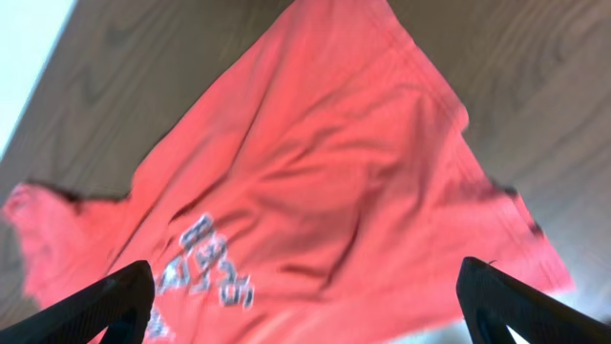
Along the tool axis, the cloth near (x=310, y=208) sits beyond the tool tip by 24.7 centimetres.
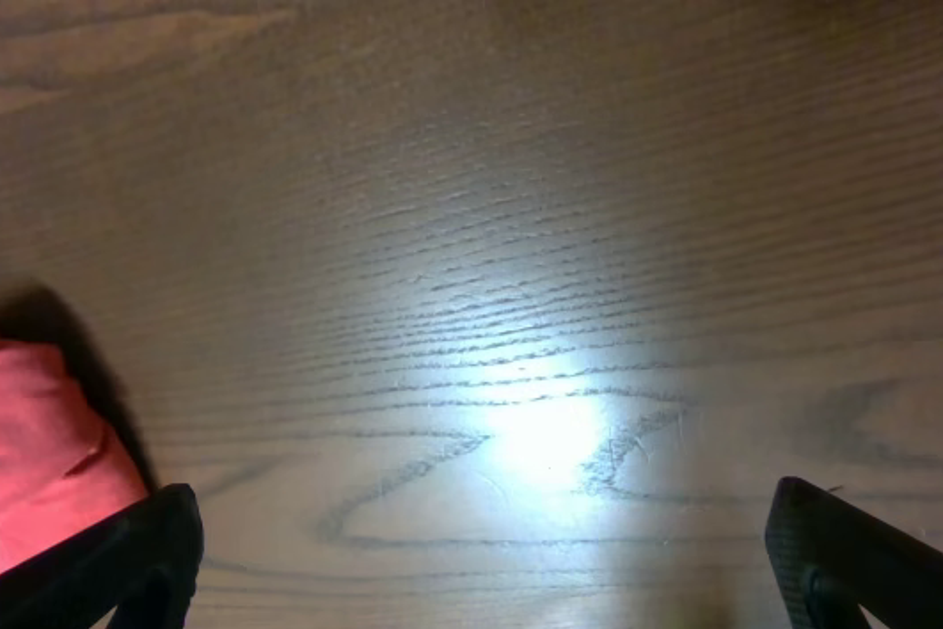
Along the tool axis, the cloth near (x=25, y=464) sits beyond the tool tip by 13.2 centimetres.
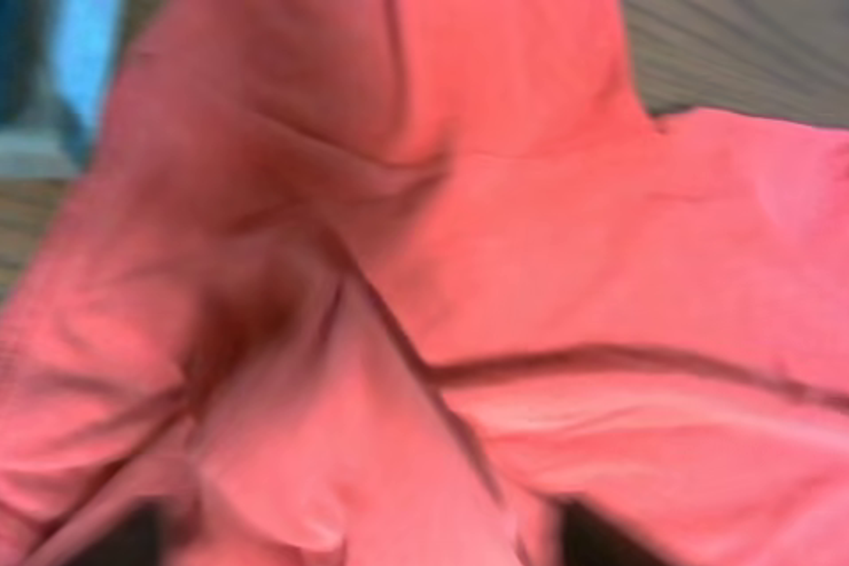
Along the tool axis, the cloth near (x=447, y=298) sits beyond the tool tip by 14.6 centimetres.
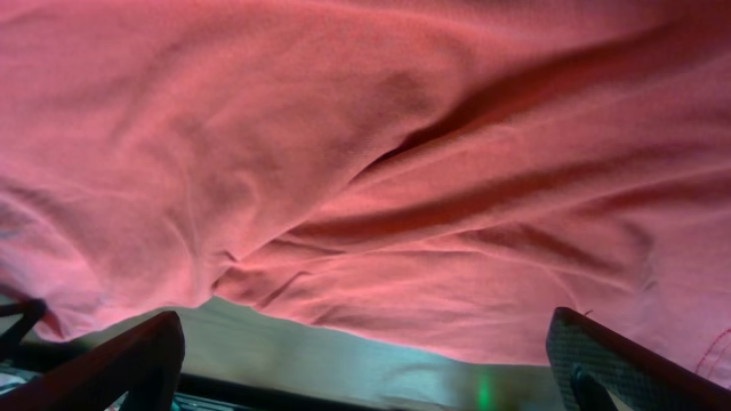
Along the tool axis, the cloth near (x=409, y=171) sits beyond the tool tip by 10.4 centimetres.
